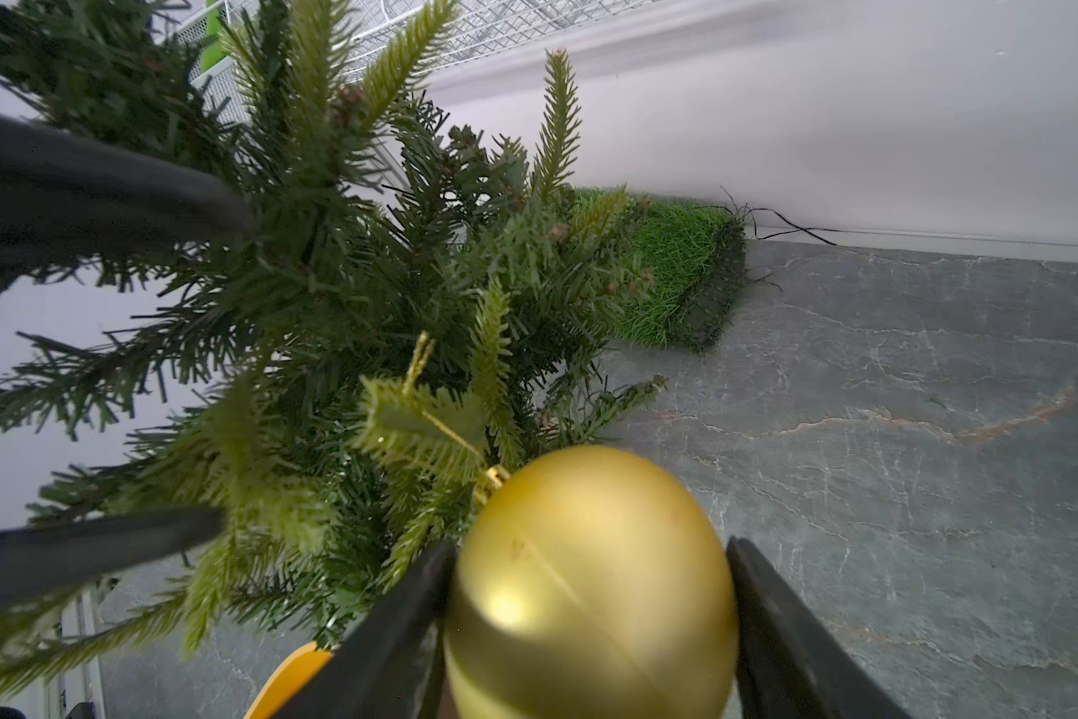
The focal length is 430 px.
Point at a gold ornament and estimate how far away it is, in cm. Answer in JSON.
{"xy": [593, 607], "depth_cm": 6.8}
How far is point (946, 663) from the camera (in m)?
0.231
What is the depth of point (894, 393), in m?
0.316
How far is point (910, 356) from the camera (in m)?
0.326
